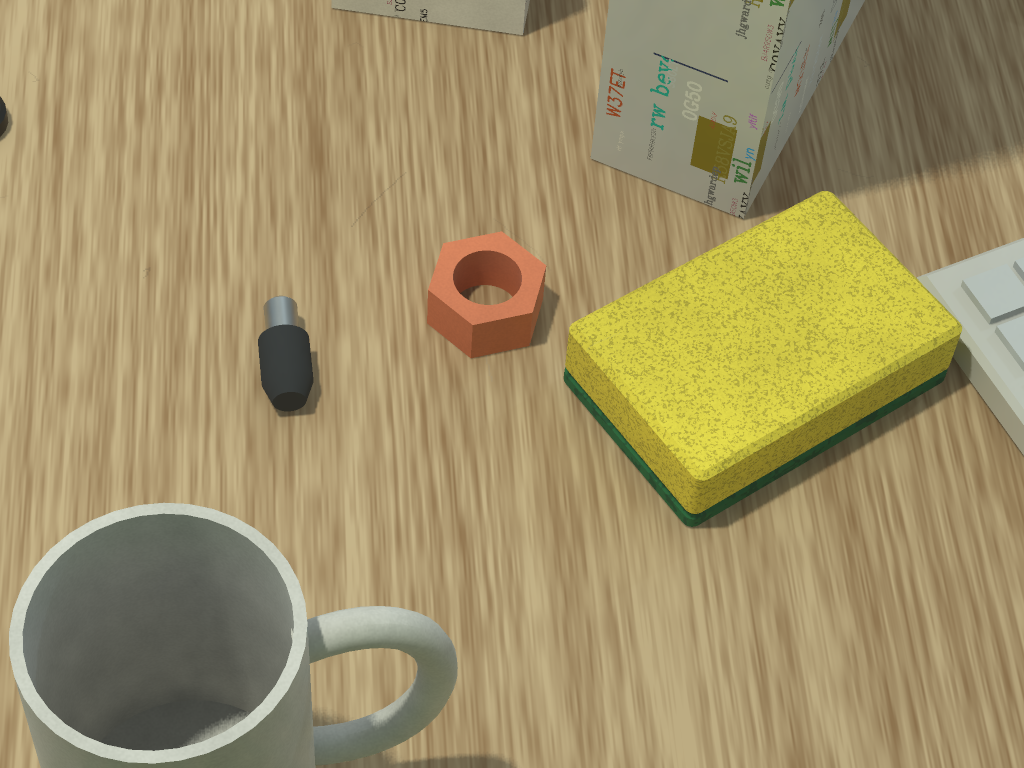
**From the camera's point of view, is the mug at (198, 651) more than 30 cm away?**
Yep.

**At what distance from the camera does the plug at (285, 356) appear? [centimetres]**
63.8

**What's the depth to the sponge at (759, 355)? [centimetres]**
63.1

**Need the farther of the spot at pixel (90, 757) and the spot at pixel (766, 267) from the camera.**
spot at pixel (766, 267)

